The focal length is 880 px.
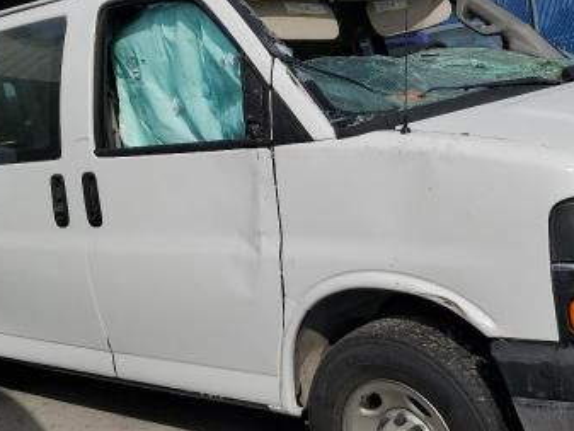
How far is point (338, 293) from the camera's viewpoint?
293cm

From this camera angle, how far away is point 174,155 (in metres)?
3.36

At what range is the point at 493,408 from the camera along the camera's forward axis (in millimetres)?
2584

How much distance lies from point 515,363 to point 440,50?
1.89 metres

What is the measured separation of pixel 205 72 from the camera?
3.39 meters

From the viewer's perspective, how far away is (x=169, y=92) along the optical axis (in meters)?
3.53

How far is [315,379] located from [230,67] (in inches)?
46.4

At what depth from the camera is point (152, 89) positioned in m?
3.59

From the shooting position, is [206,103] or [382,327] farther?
[206,103]

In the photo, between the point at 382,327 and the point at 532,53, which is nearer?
the point at 382,327

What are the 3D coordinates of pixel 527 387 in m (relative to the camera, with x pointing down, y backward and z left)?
(0.49, -2.45, -0.68)

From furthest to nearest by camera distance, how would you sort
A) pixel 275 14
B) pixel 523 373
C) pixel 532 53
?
pixel 532 53 → pixel 275 14 → pixel 523 373

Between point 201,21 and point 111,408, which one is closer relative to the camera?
point 201,21

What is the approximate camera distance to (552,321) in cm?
242

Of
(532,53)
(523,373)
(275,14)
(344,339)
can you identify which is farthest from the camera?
(532,53)

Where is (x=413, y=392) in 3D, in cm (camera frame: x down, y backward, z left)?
(56, -274, -40)

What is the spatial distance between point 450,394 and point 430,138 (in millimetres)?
778

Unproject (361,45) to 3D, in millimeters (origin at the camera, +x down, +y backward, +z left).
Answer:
(-739, -3857, -329)

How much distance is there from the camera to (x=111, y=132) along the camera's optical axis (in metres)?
3.68

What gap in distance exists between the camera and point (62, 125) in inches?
150

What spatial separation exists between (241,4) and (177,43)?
362 millimetres

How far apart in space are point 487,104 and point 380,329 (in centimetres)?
90

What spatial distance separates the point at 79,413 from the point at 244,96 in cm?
253
